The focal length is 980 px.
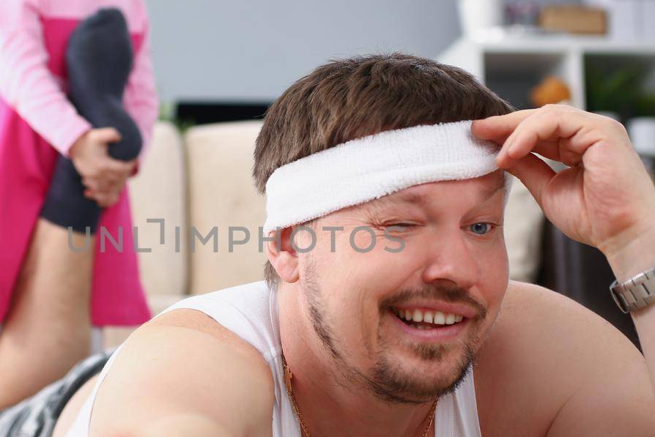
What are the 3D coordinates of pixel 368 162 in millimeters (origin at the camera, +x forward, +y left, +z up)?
(957, -39, 54)

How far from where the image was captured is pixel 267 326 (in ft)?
3.45

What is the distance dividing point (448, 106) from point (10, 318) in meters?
1.05

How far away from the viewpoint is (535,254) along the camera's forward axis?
248 cm

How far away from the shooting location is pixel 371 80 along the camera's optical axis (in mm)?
1029

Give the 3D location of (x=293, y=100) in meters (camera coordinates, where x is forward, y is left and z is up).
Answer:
(1.07, 0.04, 0.13)

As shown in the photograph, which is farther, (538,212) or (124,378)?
(538,212)

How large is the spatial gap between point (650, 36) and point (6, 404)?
3.18m

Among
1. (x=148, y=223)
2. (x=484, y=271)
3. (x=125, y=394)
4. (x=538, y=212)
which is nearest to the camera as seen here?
(x=125, y=394)

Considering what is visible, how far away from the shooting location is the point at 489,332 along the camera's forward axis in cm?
108

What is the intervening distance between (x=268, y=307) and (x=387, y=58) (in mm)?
302

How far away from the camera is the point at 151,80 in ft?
6.52

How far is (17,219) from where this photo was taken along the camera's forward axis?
1.73m

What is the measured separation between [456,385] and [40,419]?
2.33 feet

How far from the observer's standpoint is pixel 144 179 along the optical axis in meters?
3.02

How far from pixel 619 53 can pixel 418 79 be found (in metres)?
3.21

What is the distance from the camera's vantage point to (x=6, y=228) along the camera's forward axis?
5.61 ft

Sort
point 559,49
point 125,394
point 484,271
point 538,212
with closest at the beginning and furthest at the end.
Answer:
point 125,394 < point 484,271 < point 538,212 < point 559,49

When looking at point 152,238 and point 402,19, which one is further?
point 402,19

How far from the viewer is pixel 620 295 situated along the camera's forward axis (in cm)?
100

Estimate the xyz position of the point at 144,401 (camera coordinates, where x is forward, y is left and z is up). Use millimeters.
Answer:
(764, 145, -145)

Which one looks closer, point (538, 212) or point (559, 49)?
point (538, 212)

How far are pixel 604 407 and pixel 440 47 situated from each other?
11.4 ft
